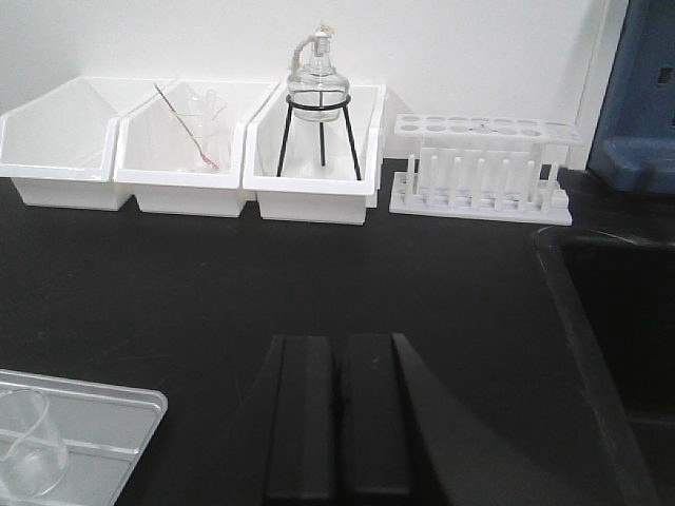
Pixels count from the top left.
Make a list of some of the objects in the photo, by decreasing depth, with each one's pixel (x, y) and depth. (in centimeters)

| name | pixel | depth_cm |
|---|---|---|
| clear glass beaker | [207, 147] | 73.9 |
| white plastic bin | [57, 149] | 72.8 |
| white plastic bin | [155, 155] | 68.6 |
| white test tube rack | [473, 168] | 64.7 |
| glass alcohol burner | [317, 82] | 62.7 |
| black sink | [614, 295] | 61.4 |
| white plastic bin | [306, 190] | 59.5 |
| gray metal tray | [105, 430] | 38.1 |
| clear glass beaker | [34, 458] | 36.3 |

